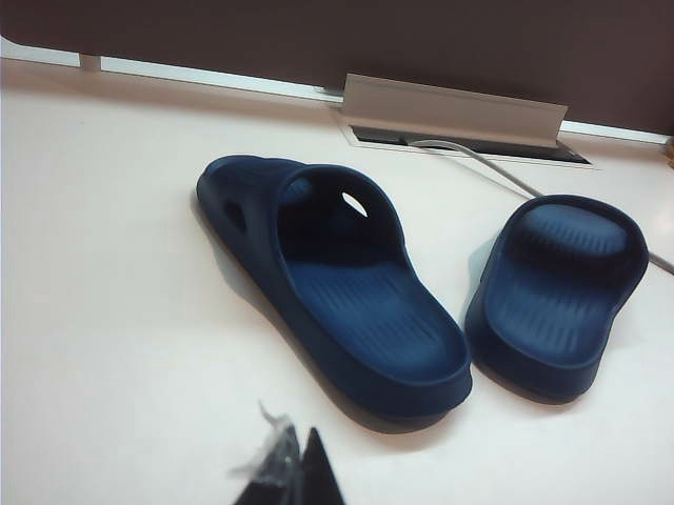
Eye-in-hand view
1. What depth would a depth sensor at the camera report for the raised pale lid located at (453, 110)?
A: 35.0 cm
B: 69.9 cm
B
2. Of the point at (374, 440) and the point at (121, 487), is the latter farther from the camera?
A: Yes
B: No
B
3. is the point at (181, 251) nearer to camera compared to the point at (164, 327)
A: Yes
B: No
B
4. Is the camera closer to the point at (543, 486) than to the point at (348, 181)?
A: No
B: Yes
B
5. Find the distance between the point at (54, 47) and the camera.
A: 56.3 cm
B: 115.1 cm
A
